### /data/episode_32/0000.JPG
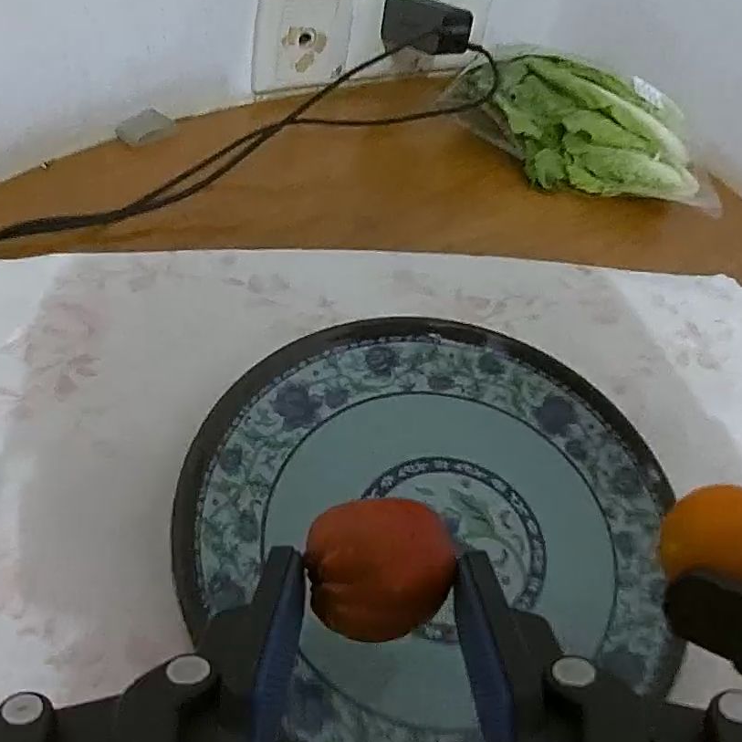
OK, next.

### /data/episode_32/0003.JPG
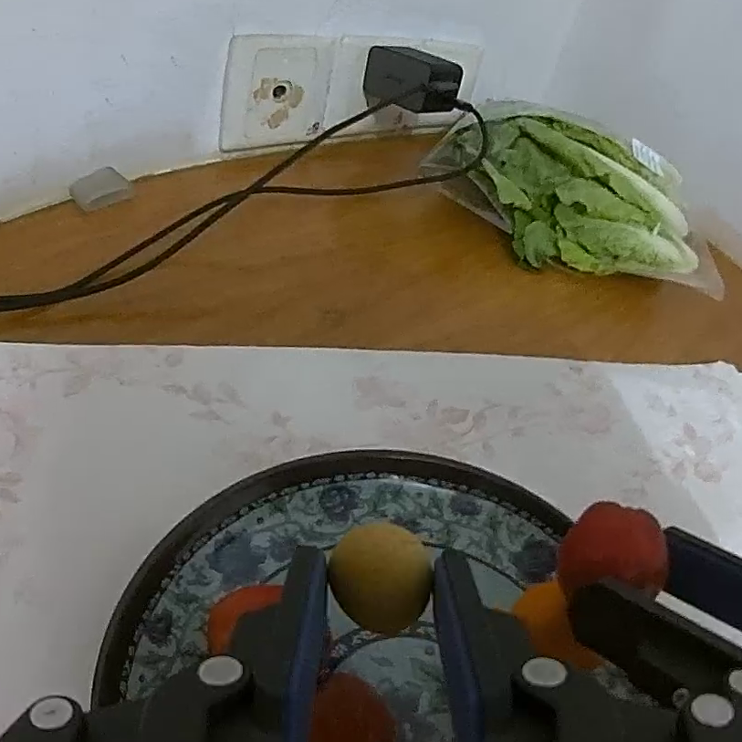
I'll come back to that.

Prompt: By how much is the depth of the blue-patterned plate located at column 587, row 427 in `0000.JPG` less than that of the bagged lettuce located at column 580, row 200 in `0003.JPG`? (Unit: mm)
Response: 129 mm

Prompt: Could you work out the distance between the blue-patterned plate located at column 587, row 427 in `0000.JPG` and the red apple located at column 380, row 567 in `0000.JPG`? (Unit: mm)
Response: roughly 135 mm

